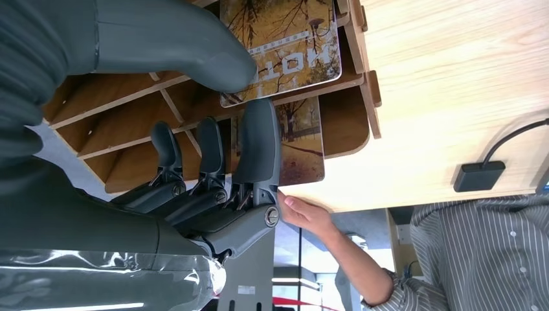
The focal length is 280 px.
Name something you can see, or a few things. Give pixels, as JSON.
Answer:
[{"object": "wooden card rack", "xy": [117, 116]}]

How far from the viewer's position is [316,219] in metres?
0.510

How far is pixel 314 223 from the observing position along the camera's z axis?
51.3 centimetres
